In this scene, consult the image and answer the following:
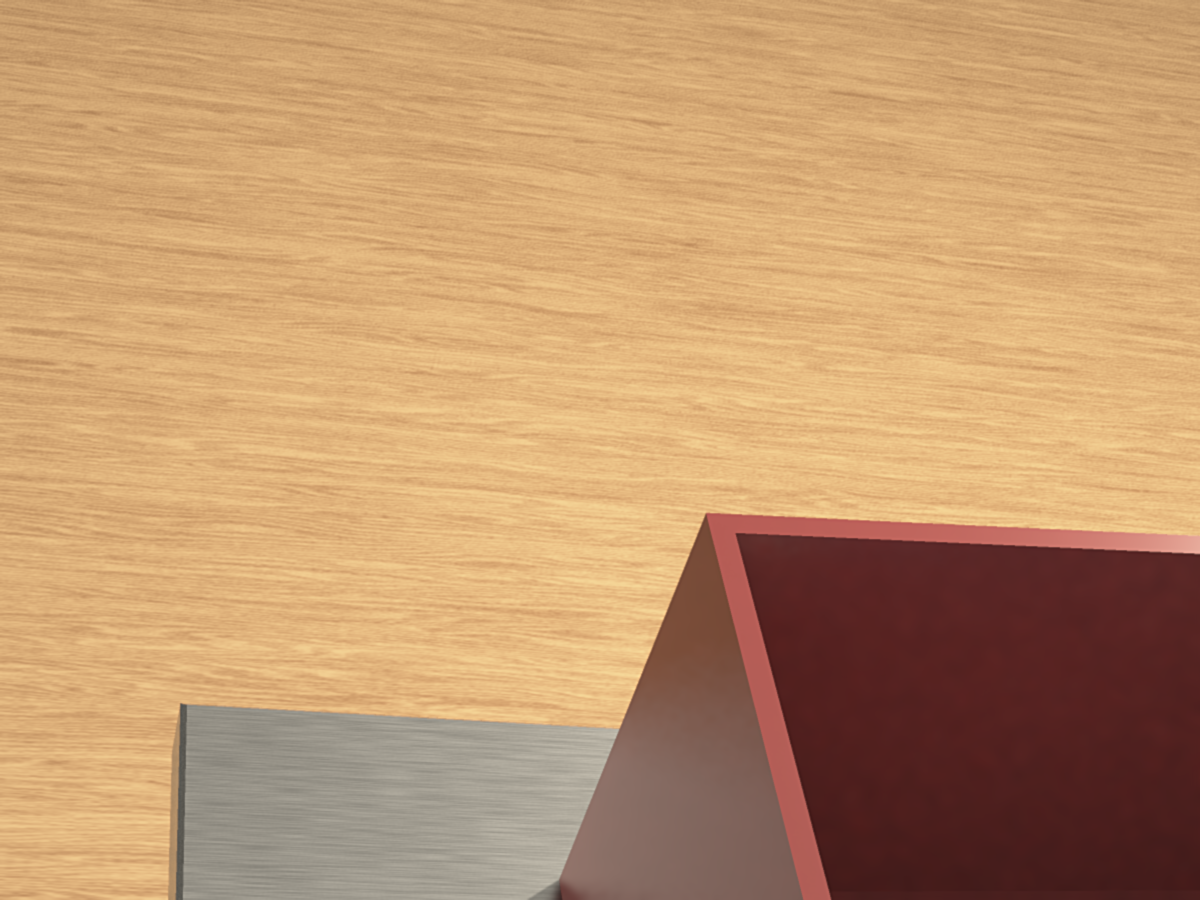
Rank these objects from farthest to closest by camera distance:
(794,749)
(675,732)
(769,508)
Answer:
(769,508) > (794,749) > (675,732)

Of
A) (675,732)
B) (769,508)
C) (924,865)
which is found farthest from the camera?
(769,508)

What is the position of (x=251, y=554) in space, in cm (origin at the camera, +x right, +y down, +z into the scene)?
(-31.0, 9.3, 197.8)

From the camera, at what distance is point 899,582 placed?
59.5 centimetres

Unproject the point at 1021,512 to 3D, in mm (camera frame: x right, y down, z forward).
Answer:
(429, 64, 2262)

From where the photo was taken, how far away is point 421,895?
0.672m

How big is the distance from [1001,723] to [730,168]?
1.946m

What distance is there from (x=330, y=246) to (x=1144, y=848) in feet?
5.496

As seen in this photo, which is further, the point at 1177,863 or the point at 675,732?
the point at 1177,863

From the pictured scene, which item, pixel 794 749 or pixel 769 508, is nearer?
pixel 794 749

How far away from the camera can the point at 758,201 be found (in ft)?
8.279

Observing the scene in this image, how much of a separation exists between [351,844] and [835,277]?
1838 millimetres

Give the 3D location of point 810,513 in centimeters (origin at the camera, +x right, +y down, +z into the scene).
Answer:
(20.7, 6.3, 218.7)

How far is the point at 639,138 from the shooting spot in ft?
8.377

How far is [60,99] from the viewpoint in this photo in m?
2.355

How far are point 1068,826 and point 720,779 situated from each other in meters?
0.194

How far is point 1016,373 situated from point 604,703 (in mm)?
714

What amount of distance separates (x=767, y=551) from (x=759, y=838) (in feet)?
0.279

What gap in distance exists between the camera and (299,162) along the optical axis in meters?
2.377

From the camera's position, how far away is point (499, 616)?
1.997 m

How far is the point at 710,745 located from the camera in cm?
55.9

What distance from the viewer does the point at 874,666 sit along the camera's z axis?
62.1 centimetres
